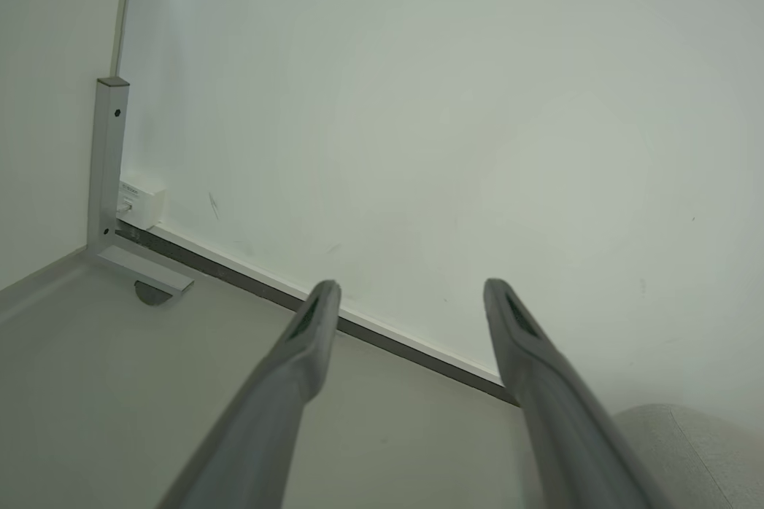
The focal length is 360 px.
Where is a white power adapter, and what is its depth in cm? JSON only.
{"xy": [141, 194], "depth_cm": 69.7}
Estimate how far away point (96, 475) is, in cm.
44.0
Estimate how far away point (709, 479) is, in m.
0.482
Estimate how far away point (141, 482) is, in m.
0.456
